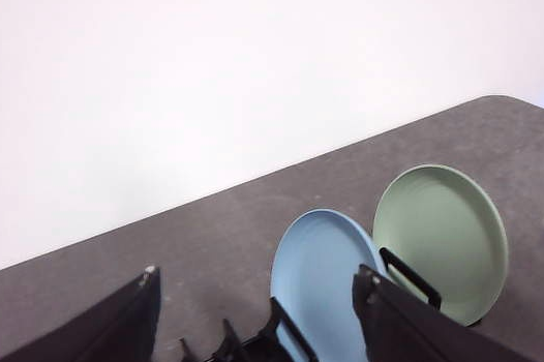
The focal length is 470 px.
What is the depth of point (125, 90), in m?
0.780
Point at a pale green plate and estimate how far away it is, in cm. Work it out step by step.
Position in the image: (437, 219)
Edges: (394, 180), (501, 290)
Size in the image = sqrt((501 - 394)^2 + (290 - 180)^2) = 153 px
Real size ≈ 18.2 cm
Distance from the camera = focal length * real size / size in the image = 470 * 18.2 / 153 = 55.9 cm
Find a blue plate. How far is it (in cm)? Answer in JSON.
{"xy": [323, 248], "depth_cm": 57.2}
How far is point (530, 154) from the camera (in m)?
0.916
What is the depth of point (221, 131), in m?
0.894
